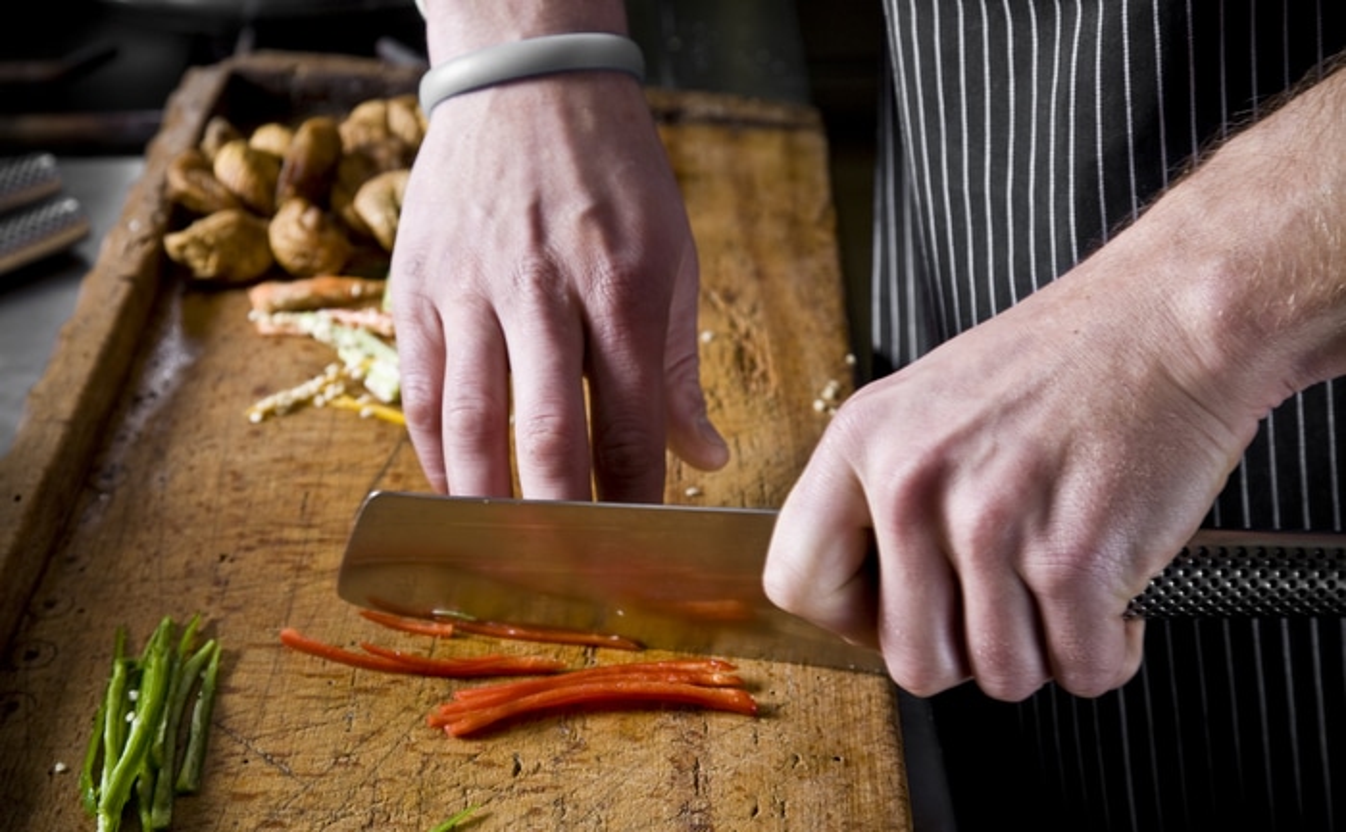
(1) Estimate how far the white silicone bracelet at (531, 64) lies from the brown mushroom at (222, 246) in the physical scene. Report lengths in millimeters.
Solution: Best guess: 218 millimeters.
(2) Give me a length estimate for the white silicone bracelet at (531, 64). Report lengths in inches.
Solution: Roughly 2.7 inches.
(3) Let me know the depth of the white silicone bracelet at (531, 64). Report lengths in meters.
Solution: Looks like 0.643 meters.
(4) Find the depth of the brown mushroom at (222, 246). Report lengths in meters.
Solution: Approximately 0.809 meters.
